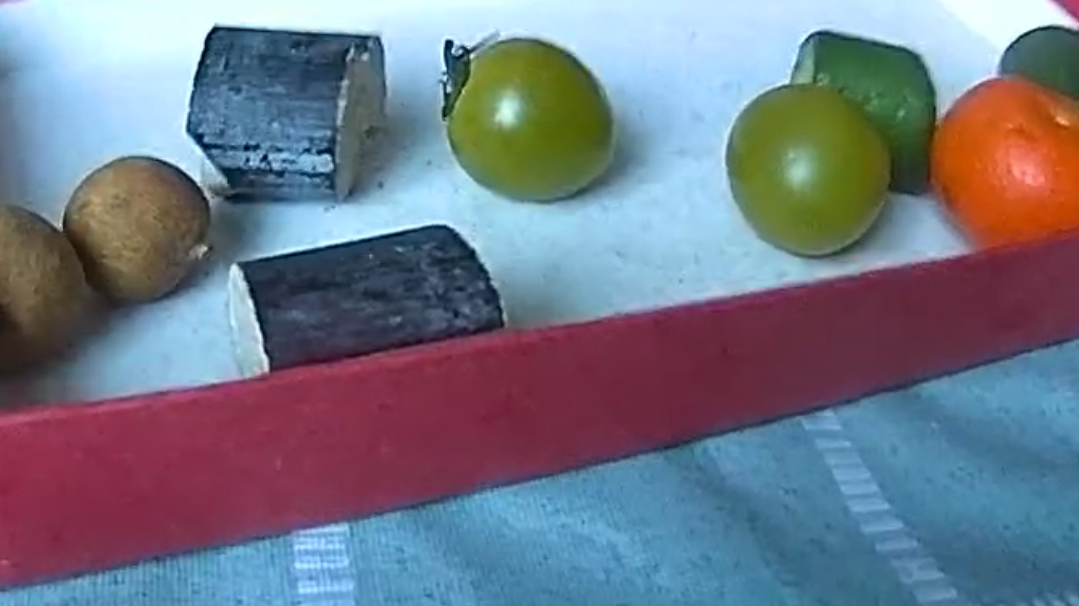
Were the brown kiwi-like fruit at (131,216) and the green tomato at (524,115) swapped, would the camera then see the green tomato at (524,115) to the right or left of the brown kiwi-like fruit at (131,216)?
left

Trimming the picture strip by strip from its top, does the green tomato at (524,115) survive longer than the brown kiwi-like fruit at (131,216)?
no

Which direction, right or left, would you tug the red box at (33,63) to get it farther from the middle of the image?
left

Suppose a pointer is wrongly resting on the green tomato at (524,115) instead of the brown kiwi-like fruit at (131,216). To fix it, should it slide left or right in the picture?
left

